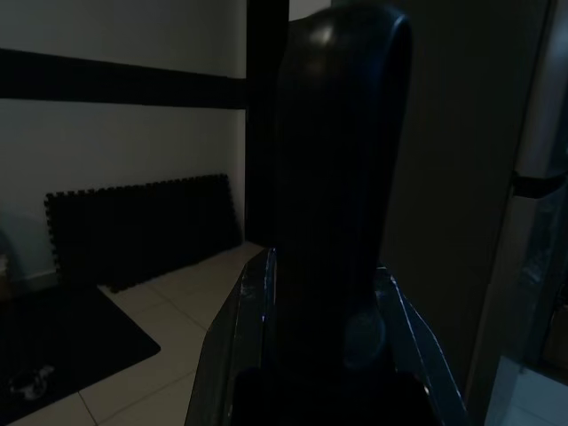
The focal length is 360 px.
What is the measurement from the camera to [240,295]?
2.96 inches

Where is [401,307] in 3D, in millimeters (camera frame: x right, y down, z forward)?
(24, 20, 75)

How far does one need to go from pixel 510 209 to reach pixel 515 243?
0.236 feet

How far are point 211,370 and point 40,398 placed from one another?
1.366 metres

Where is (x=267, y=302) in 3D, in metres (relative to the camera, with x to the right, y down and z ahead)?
(-0.004, 0.018, 0.073)

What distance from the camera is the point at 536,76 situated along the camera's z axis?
65.4 centimetres

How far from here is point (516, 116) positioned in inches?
26.95

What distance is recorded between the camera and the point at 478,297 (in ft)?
2.563

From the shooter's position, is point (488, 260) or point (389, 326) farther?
point (488, 260)

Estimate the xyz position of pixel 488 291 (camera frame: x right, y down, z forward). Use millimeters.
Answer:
(438, 172, 766)

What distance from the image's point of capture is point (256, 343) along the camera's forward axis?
0.216ft

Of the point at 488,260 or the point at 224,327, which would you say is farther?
the point at 488,260

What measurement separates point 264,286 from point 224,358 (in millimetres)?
18

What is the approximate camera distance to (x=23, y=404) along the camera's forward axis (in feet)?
3.449

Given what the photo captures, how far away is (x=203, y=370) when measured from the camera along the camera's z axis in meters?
0.065

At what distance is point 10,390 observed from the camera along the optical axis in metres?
1.093

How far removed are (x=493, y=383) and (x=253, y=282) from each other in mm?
936

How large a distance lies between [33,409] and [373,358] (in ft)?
4.438

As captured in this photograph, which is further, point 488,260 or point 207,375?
point 488,260

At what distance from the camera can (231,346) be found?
0.216ft
